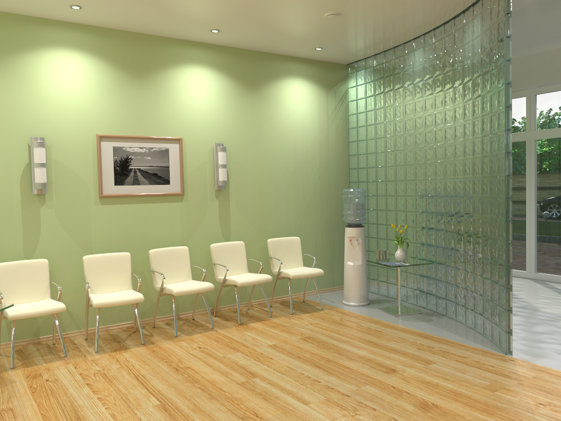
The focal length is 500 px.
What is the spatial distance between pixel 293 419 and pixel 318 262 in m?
3.98

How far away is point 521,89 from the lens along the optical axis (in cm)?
787

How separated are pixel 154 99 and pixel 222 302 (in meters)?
2.64

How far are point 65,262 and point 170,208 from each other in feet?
4.29

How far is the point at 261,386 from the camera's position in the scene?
153 inches

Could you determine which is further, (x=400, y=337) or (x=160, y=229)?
(x=160, y=229)

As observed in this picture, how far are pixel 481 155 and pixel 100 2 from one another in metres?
3.99

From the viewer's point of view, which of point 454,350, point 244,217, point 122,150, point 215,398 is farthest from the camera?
point 244,217

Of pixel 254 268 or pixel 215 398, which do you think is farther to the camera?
pixel 254 268

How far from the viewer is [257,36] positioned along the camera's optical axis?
235 inches

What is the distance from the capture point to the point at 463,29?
529 cm

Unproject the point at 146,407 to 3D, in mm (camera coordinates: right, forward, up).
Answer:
(-956, 3556, -1406)

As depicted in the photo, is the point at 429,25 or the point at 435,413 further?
the point at 429,25

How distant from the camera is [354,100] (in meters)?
7.33

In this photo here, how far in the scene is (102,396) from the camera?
3.77m

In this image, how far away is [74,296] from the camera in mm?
5381

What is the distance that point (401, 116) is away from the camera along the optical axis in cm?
650

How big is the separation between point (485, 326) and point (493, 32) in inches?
111

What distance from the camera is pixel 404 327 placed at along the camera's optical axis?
5405 millimetres

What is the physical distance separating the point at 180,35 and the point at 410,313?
426 centimetres

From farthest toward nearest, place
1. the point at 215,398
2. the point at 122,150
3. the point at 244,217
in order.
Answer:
the point at 244,217, the point at 122,150, the point at 215,398

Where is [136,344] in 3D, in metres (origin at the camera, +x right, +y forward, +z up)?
(-1.46, 5.05, -1.35)

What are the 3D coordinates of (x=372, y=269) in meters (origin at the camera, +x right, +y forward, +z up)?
(1.32, 7.16, -0.85)
